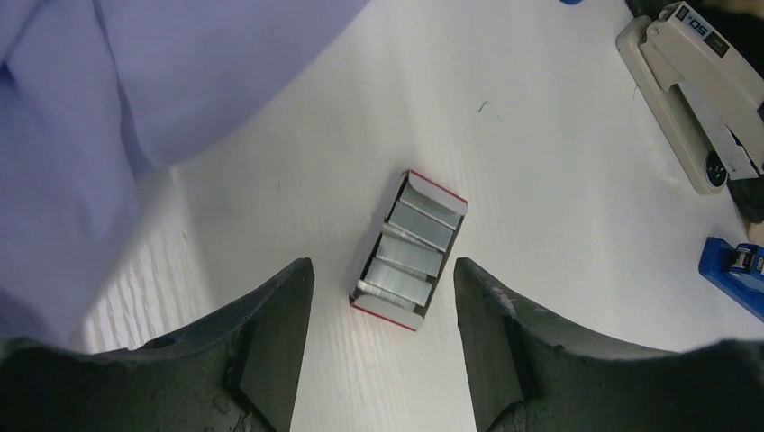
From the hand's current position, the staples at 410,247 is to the right.
